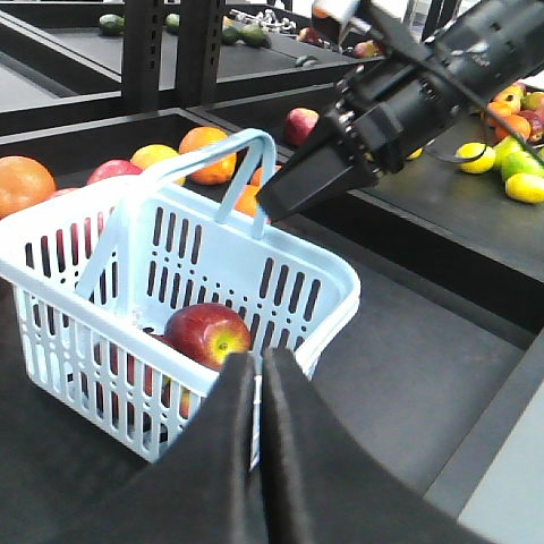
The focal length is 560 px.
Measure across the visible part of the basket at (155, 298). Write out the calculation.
Physical size ≈ 24.9 cm
Opposite edges: (27, 367), (283, 231)
Size in pixels = √((283 - 27)² + (367 - 231)²) = 290 px
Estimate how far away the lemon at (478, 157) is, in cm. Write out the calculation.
Physical size ≈ 7.6 cm
Opposite edges: (458, 157), (495, 157)
Size in pixels = 495 - 458 = 37 px
Distance = focal length × physical size / size in pixels = 560 × 7.6 / 37 = 115.0 cm
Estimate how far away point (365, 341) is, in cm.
63.3
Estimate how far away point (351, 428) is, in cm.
52.3
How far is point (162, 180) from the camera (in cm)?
35.1
